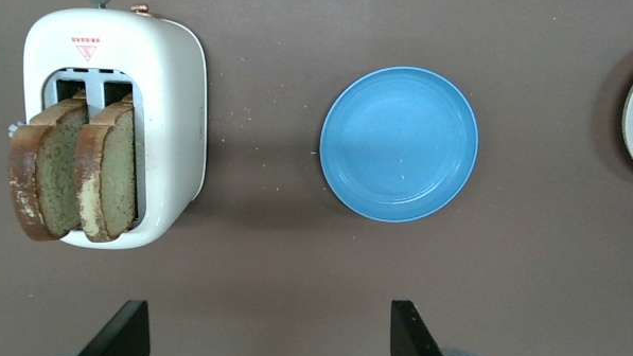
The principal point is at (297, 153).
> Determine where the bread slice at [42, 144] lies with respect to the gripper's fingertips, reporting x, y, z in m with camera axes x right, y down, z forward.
(-0.179, -0.069, 0.139)
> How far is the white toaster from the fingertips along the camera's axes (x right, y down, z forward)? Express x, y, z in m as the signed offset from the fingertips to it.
(-0.151, -0.148, 0.184)
